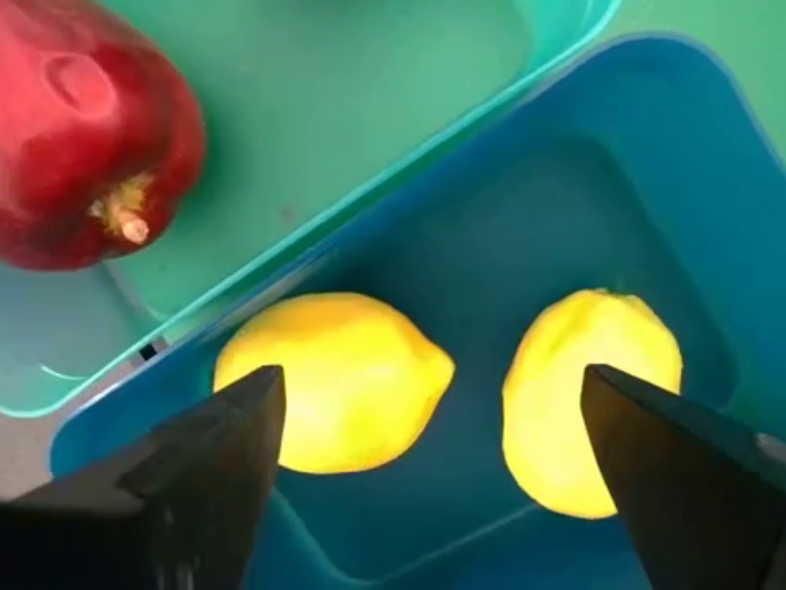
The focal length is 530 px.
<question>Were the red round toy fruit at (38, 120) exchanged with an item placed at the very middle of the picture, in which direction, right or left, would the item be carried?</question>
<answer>left</answer>
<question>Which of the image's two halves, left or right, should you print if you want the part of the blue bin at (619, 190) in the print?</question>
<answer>right</answer>
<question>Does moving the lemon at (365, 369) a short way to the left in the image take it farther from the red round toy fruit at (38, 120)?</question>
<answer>no</answer>
